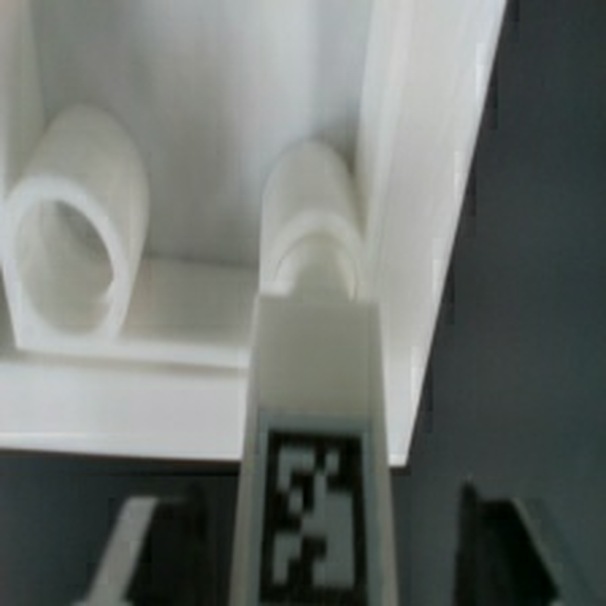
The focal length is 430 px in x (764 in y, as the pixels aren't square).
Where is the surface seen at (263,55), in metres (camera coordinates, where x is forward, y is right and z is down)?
(0.126, -0.013, -0.040)

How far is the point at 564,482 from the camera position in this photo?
0.208m

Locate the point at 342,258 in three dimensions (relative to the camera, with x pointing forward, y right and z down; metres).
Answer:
(0.119, 0.010, -0.006)

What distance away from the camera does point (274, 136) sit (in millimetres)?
134

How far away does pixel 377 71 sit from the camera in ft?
0.375

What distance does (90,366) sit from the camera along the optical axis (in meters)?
0.127

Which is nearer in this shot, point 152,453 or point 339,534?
point 339,534

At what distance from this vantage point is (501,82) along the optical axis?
136 mm

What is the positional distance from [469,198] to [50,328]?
0.135 meters

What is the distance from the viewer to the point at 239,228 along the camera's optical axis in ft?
0.474

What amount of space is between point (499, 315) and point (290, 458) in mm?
112

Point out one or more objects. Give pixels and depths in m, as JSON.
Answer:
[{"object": "slab", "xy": [217, 325], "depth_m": 0.134}, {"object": "rounded peg", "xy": [315, 217], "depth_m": 0.116}]

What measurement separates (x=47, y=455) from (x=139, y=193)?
0.308 feet

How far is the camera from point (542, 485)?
208 millimetres

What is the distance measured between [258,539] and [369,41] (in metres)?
0.085

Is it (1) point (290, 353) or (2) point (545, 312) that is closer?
(1) point (290, 353)

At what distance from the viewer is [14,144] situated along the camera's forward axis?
0.365ft
